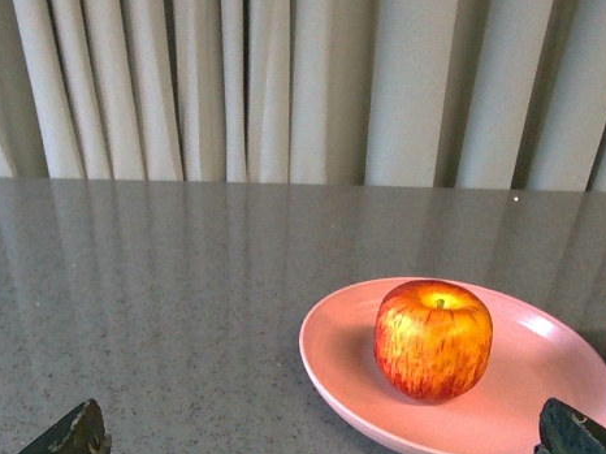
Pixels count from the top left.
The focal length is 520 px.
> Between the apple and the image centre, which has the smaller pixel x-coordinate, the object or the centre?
the centre
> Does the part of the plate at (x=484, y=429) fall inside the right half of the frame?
yes
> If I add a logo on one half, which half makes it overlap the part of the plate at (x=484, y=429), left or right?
right
